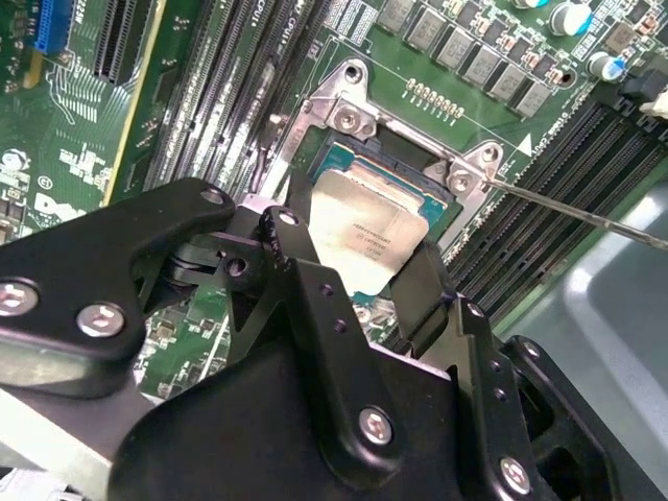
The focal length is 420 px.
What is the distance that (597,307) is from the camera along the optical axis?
16.2 centimetres

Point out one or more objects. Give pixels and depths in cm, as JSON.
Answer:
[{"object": "cpu", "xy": [371, 230], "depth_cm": 14.9}, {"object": "motherboard", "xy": [63, 177], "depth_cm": 15.4}]

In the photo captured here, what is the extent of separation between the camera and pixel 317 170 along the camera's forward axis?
147mm

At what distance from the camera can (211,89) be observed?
13.6cm

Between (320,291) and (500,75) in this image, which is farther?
(500,75)

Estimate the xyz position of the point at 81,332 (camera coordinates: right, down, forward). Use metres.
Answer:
(-0.036, 0.012, 0.059)

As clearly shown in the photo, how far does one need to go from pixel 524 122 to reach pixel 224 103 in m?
0.103

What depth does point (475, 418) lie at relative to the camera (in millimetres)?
79

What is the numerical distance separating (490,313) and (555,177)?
0.066m

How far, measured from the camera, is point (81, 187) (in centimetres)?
15.6

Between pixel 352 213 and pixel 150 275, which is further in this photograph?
pixel 352 213

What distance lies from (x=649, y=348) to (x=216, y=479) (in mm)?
150

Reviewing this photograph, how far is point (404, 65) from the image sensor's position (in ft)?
0.437

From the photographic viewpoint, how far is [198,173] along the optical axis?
0.497ft

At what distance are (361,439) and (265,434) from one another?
15 mm

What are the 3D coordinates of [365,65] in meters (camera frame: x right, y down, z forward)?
(0.011, -0.059, 0.133)

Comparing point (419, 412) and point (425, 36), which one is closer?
point (419, 412)

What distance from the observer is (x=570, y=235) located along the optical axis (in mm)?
165
